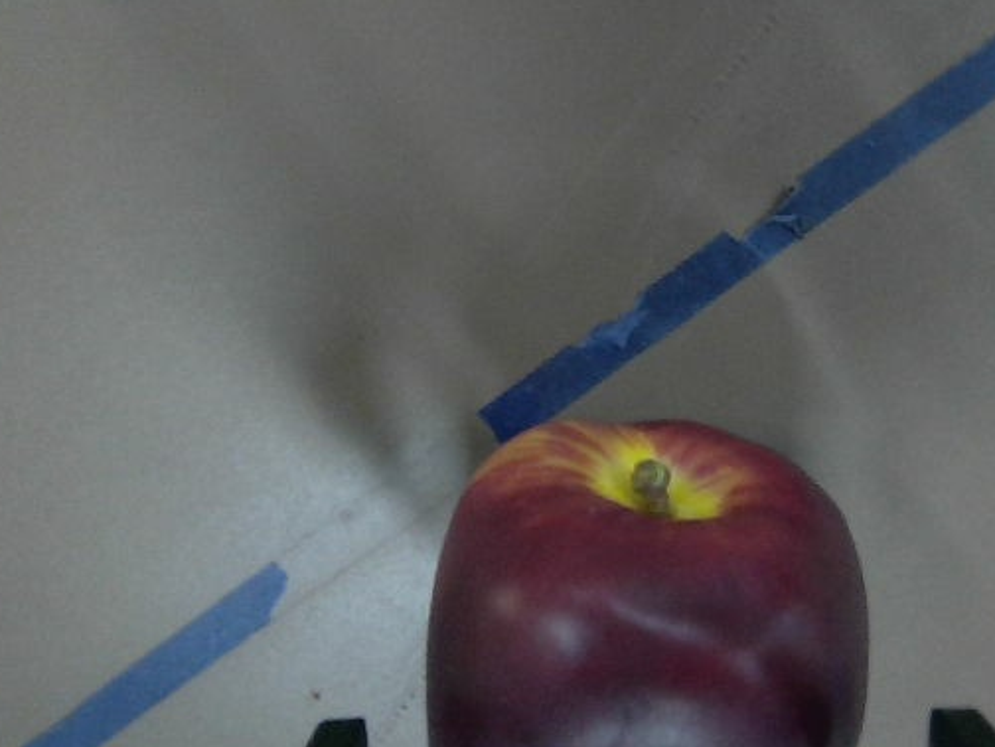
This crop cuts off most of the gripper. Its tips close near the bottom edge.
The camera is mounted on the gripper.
In the tool frame, the apple near x=646, y=649's up/down displacement from the approach line is 1in up.
